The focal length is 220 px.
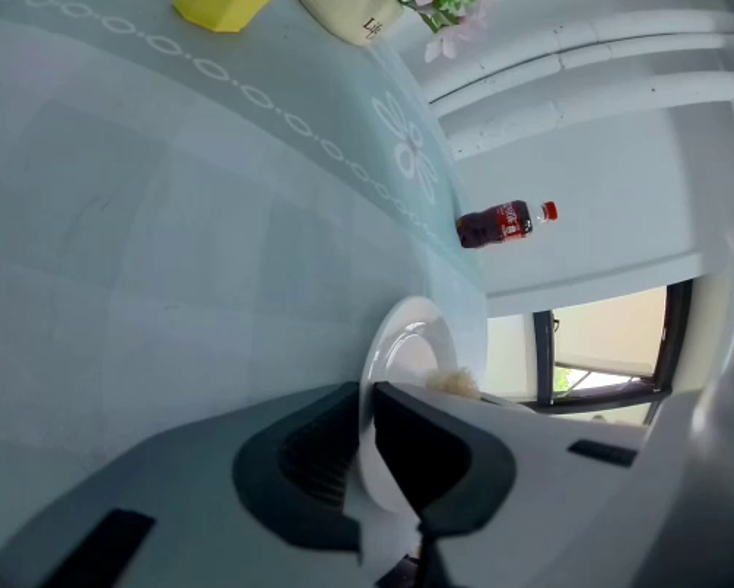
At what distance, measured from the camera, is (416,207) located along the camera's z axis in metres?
0.218

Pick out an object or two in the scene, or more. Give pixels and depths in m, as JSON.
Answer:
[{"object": "plate", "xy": [407, 342], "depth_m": 0.157}]

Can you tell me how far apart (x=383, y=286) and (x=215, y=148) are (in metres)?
0.119

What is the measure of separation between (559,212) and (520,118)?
0.359 metres

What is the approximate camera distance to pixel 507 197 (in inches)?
24.95

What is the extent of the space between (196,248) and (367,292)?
0.300 feet

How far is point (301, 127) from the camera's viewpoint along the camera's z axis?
0.339 feet

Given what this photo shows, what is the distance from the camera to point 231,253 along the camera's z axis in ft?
0.232

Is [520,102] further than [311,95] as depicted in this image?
Yes

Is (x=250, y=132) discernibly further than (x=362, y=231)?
No

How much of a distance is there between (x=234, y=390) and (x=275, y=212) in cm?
7.2

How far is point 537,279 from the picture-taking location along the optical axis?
72.7 centimetres

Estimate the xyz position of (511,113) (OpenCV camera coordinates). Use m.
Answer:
(0.366, -0.443, 0.393)

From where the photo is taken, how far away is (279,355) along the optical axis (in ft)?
0.267

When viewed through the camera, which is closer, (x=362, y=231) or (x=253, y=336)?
(x=253, y=336)

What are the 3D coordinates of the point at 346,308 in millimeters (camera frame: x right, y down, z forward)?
(-11, 8, 116)

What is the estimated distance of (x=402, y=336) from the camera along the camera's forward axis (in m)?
0.151

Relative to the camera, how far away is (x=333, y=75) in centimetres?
13.5
